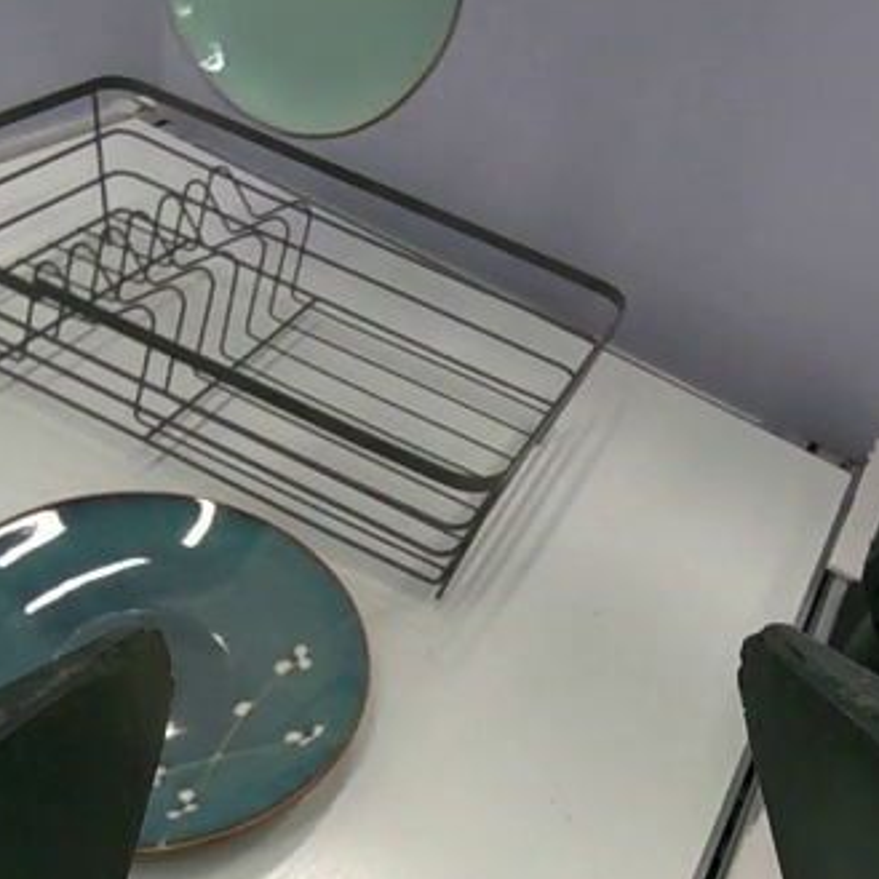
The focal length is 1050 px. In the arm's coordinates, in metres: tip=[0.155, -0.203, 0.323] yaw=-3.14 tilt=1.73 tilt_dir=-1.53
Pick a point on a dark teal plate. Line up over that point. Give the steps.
Dark teal plate: pixel (263, 631)
Spot straight below the gripper: below the image
Gap right in the image ≈ -0.038 m
Gap up in the image ≈ 0.260 m
Image right, in the arm's axes = (cos(yaw), sin(yaw)) = (cos(-3.14), sin(-3.14)) = (-1.000, -0.002)
Image up, in the arm's axes = (-sin(yaw), cos(yaw)) = (0.002, -1.000)
Move = gap right × image right + gap up × image up = -0.038 × (-1.000, -0.002) + 0.260 × (0.002, -1.000) = (0.039, -0.260) m
Goal = tip + move = (0.155, -0.203) + (0.039, -0.260) = (0.194, -0.463) m
Length of the move = √(0.039² + (-0.260)²) = 0.263 m
Lined up before the move (within 0.02 m)? 0.263 ≥ 0.02, so no
